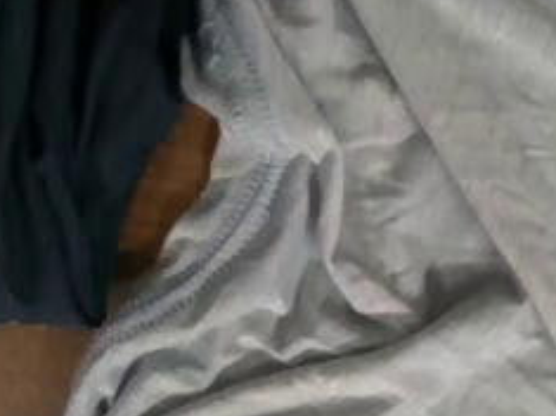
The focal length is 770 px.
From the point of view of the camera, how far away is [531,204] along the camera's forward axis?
0.222 meters

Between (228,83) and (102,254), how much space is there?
0.198ft

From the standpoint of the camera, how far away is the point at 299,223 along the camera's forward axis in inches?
9.11

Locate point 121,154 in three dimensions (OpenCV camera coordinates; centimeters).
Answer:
(-3.9, -1.3, 20.9)

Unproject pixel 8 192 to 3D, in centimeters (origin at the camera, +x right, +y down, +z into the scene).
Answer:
(-6.7, -0.3, 21.3)

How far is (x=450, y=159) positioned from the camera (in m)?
0.224

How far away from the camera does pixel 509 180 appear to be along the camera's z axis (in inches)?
8.76

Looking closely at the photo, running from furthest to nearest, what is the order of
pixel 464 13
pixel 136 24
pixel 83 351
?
pixel 83 351 > pixel 464 13 > pixel 136 24

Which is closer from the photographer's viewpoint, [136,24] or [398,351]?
[136,24]

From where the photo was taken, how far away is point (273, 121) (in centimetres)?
21.9

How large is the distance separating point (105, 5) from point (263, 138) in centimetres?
5.3

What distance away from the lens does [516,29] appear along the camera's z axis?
217mm

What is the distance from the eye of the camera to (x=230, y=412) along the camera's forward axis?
240 mm

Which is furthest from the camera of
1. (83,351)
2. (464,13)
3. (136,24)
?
(83,351)

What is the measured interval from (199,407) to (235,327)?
0.028 metres

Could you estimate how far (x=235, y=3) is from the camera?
0.210 metres

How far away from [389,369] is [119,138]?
102mm

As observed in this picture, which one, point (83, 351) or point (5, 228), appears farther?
point (83, 351)

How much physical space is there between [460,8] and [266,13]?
0.055 m

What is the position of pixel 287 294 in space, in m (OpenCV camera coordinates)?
(0.004, 0.026, 0.235)

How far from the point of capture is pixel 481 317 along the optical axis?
227 mm

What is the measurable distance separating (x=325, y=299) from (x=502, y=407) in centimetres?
6.5
